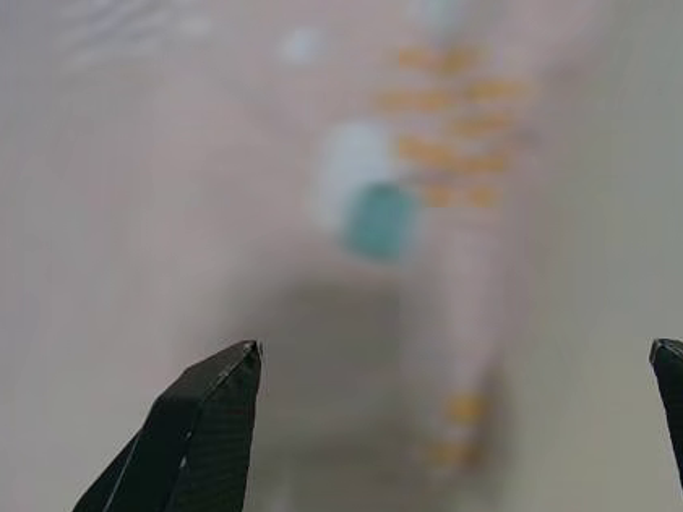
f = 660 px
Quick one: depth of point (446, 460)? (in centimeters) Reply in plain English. The depth is 25.4 cm.
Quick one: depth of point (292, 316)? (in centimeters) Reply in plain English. The depth is 19.4 cm.
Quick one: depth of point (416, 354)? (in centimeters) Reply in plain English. The depth is 20.9 cm.
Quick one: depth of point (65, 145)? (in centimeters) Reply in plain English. The depth is 21.1 cm.
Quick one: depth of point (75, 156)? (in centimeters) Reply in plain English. The depth is 20.8 cm.
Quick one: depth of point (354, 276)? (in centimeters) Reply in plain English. The depth is 20.3 cm.
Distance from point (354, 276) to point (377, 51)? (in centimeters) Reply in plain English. Roughly 7.3 cm in a straight line.
